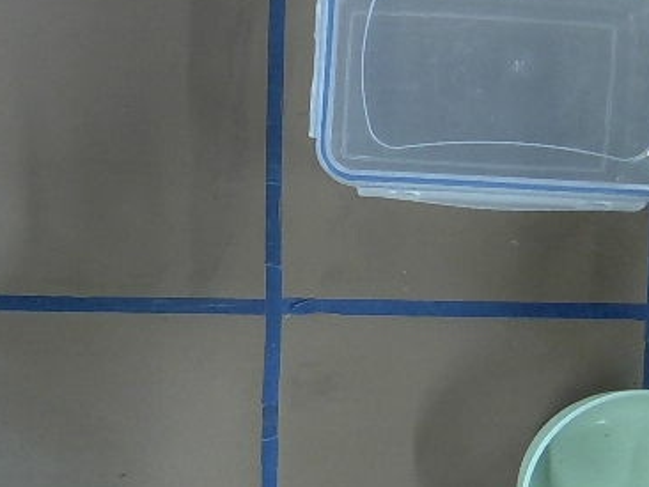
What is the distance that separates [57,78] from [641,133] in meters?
0.34

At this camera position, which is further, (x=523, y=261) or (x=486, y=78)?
(x=523, y=261)

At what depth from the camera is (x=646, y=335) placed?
0.53 m

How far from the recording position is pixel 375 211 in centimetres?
51.7

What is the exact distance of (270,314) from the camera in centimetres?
51.3

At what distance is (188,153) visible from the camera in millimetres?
507

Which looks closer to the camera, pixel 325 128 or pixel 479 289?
pixel 325 128

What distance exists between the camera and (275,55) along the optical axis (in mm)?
510

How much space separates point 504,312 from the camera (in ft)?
1.72

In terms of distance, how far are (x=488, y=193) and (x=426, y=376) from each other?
0.14 meters

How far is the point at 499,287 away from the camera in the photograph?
0.53m

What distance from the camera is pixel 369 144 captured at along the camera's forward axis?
43.8 cm

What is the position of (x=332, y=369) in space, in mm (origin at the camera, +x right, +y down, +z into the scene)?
(5, 80, 517)

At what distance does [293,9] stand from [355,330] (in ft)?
0.66

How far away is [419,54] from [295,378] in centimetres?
21.0

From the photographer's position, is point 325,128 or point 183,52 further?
point 183,52

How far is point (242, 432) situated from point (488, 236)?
198 mm

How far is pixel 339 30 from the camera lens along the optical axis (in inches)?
17.15

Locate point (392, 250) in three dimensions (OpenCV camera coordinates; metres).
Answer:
(0.042, 0.005, 0.519)

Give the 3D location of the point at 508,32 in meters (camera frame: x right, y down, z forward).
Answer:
(0.096, -0.111, 0.449)

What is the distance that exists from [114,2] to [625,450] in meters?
0.42
